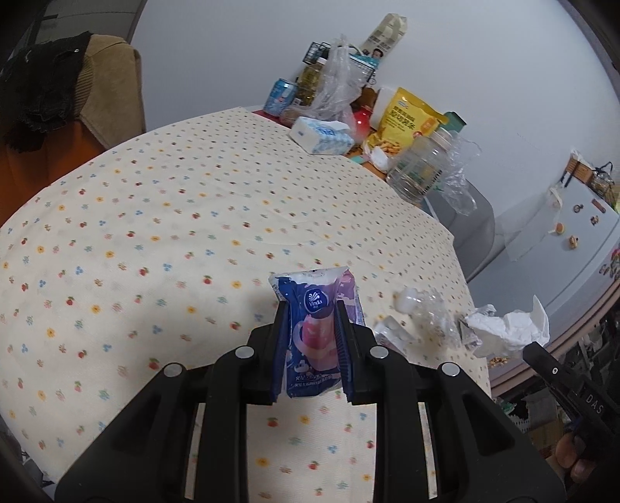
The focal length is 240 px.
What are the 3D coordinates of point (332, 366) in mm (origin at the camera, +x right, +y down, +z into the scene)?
(12, 60, 110)

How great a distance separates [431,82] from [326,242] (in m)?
0.950

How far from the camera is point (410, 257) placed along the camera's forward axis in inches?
15.24

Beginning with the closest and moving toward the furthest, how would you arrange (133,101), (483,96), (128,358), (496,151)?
(128,358)
(133,101)
(483,96)
(496,151)

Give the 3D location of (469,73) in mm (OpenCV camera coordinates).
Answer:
(693, -760, 638)

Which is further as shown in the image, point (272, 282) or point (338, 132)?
point (338, 132)

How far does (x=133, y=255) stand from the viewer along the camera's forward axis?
0.163m

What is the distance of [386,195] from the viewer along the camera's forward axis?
554 millimetres

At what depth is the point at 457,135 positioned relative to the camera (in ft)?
1.793

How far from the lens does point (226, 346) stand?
0.512ft

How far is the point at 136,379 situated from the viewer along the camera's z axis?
0.346ft

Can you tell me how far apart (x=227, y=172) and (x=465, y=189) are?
0.638 meters

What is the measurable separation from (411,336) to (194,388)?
9.90 inches

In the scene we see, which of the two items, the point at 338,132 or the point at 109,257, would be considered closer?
the point at 109,257

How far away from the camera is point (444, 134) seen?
0.498m

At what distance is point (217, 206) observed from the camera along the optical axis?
0.253m

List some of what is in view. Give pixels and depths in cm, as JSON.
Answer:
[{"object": "blue tissue packet", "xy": [316, 329], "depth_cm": 12.0}, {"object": "flowered tablecloth", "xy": [155, 232], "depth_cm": 18.9}]

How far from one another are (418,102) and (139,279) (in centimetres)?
87.5
